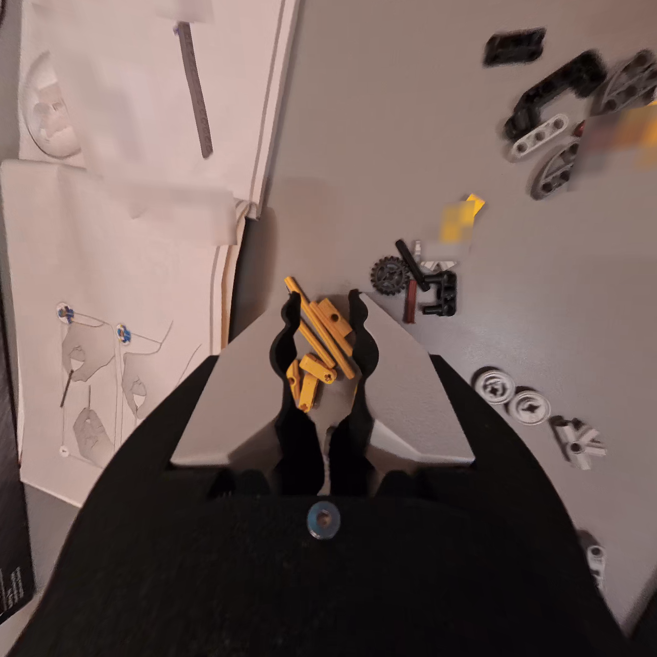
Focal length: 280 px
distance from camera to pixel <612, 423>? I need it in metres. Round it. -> 0.14 metres
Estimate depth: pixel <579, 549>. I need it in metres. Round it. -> 0.05 metres
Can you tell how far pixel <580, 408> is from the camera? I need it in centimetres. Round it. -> 14 centimetres
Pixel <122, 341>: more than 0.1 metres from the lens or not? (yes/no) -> Yes
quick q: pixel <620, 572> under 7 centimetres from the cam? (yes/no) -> No
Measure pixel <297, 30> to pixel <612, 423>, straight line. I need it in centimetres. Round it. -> 26 centimetres
